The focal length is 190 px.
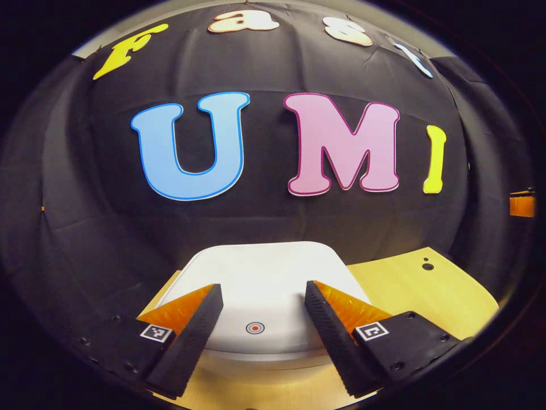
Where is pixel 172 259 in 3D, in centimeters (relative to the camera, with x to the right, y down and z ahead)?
(-35.2, 21.6, 54.3)

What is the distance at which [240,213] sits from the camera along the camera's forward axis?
0.484 meters

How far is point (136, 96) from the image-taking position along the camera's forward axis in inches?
11.99

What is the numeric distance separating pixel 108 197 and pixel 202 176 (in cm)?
35.9

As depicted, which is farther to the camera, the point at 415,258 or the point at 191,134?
the point at 415,258

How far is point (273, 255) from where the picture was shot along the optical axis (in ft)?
0.822

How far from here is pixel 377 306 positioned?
39.6 cm

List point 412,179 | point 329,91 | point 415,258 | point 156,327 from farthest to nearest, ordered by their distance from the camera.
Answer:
1. point 415,258
2. point 412,179
3. point 329,91
4. point 156,327

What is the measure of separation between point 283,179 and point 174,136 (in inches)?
12.05

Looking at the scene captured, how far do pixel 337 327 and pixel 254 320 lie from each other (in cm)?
8.4

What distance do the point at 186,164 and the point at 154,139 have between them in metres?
0.124

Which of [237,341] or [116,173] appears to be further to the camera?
[116,173]

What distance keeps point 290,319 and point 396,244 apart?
0.679 m

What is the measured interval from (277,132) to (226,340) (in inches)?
17.50

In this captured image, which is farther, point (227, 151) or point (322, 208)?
point (322, 208)

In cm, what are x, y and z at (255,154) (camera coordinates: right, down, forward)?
(-4.1, -13.8, 42.3)

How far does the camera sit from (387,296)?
1.390ft

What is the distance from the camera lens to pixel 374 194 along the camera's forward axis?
1.617ft

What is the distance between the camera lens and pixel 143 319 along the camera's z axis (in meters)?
0.067

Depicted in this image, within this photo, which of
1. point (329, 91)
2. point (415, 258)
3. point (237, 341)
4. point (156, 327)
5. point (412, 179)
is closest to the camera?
point (156, 327)

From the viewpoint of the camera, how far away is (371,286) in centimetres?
49.1

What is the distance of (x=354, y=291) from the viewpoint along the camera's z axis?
0.155 metres

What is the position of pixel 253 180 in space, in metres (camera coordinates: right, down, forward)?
(-0.047, -0.071, 0.449)
